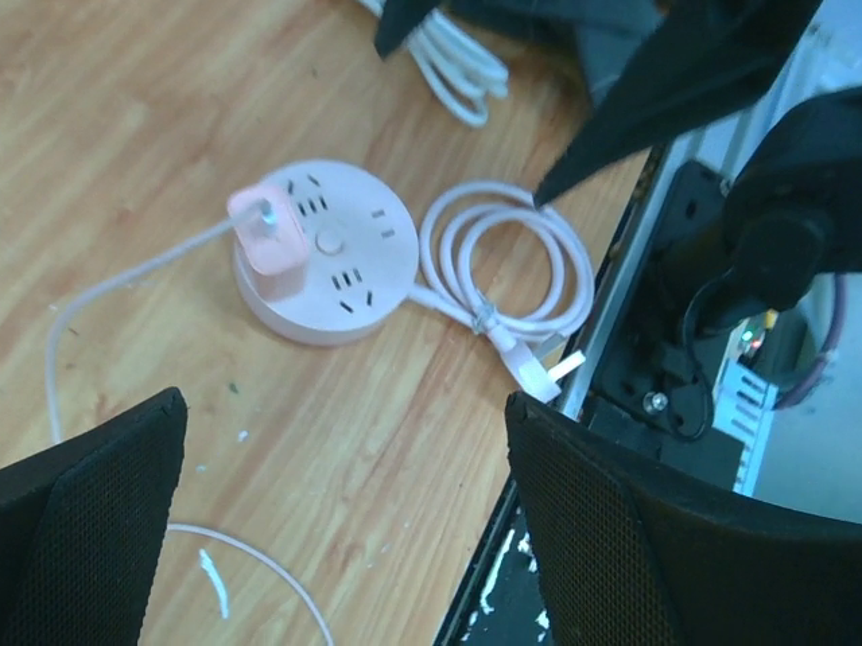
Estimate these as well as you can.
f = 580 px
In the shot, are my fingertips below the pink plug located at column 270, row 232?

Yes

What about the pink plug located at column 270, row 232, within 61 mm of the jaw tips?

No

